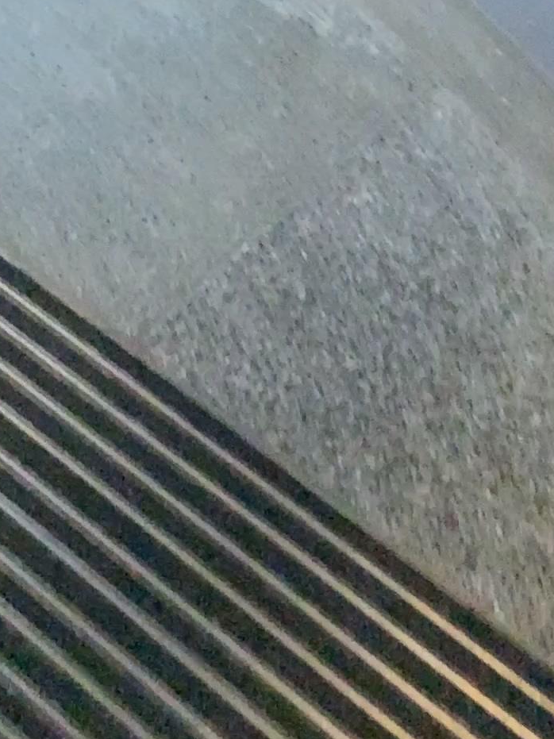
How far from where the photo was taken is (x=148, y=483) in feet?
4.40

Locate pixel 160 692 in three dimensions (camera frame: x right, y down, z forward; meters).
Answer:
(-0.11, 0.30, 1.22)

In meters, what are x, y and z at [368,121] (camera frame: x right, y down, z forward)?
(0.12, -0.33, 1.65)

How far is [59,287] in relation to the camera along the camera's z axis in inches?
58.0

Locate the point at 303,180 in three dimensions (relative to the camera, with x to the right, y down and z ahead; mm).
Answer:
(33, -237, 1586)

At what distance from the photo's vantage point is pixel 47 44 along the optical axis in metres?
1.70

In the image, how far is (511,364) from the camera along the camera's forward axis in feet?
4.73

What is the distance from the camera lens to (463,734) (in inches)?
47.4

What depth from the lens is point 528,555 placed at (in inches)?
51.7

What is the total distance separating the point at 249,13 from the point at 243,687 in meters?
0.96

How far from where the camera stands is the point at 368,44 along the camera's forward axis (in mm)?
1737

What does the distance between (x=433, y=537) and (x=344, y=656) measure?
0.16 metres

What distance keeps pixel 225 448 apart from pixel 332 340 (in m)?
0.19

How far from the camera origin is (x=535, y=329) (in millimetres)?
1469

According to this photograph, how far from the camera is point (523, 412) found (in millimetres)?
1406
